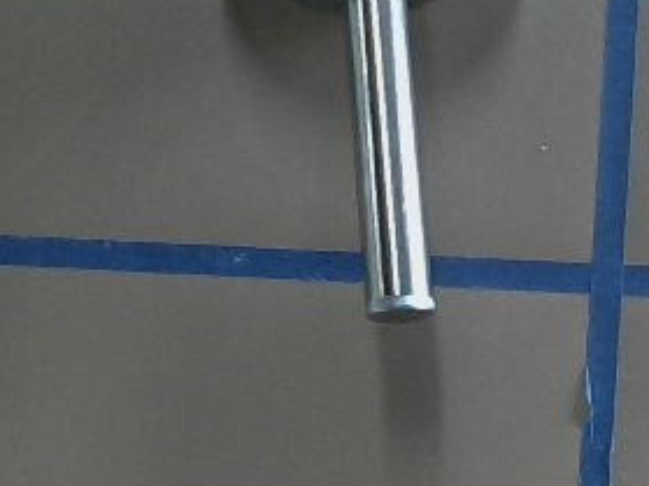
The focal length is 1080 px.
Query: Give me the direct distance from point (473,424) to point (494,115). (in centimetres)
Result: 10.0cm
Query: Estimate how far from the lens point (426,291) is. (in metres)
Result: 0.290m
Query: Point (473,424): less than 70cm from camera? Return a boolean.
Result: True
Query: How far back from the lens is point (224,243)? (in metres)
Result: 0.359m
